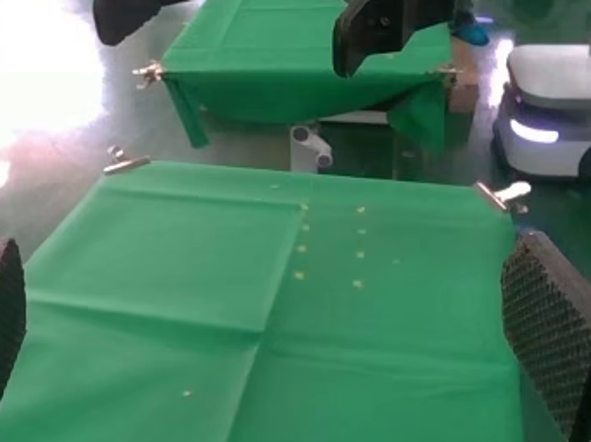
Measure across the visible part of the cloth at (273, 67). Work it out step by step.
True size ~ 50.0 cm
Endpoints: (164, 67), (437, 69)
Size in the image = sqrt((437 - 164)**2 + (69 - 67)**2) = 273 px
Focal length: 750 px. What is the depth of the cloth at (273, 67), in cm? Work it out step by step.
Distance = focal length * true size / size in the image = 750 * 50.0 / 273 = 137.4 cm
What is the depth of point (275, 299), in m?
0.829
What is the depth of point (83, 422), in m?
0.690
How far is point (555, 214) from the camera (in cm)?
189.6
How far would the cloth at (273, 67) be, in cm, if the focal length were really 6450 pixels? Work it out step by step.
Distance = focal length * true size / size in the image = 6450 * 50.0 / 273 = 1181.3 cm
